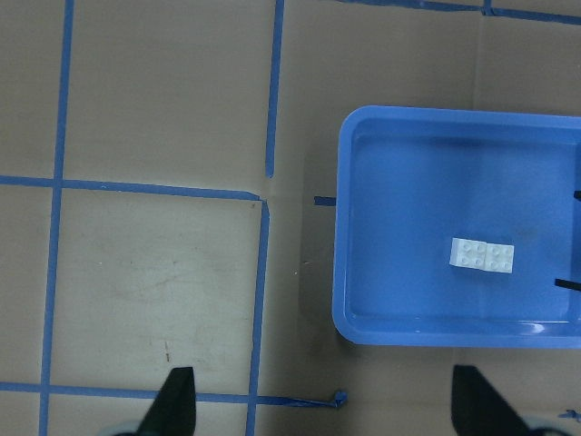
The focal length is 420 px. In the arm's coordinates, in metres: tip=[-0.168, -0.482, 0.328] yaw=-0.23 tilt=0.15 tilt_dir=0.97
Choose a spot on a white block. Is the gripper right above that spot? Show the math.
White block: at (468, 253)
Spot straight below the gripper: (290, 275)
Gap right in the picture ≈ 0.207 m
Gap up in the picture ≈ 0.022 m
Picture right, in the arm's axes = (cos(yaw), sin(yaw)) = (cos(-0.23), sin(-0.23)) = (0.974, -0.228)
Picture up, in the arm's axes = (-sin(yaw), cos(yaw)) = (0.228, 0.974)
Move = gap right × picture right + gap up × picture up = 0.207 × (0.974, -0.228) + 0.022 × (0.228, 0.974) = (0.207, -0.026) m
Target = tip + move = (-0.168, -0.482) + (0.207, -0.026) = (0.039, -0.508) m
Length of the move = √(0.207² + (-0.026)²) = 0.209 m
Lined up (within 0.02 m)? 0.209 ≥ 0.02, so no
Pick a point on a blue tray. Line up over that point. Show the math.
Blue tray: at (428, 177)
Spot straight below the gripper: (290, 275)
Gap right in the picture ≈ 0.168 m
Gap up in the picture ≈ 0.113 m
Picture right, in the arm's axes = (cos(yaw), sin(yaw)) = (cos(-0.23), sin(-0.23)) = (0.974, -0.228)
Picture up, in the arm's axes = (-sin(yaw), cos(yaw)) = (0.228, 0.974)
Move = gap right × picture right + gap up × picture up = 0.168 × (0.974, -0.228) + 0.113 × (0.228, 0.974) = (0.189, 0.072) m
Target = tip + move = (-0.168, -0.482) + (0.189, 0.072) = (0.021, -0.410) m
Length of the move = √(0.189² + 0.072²) = 0.202 m
Already lined up (within 0.02 m)? 0.202 ≥ 0.02, so no
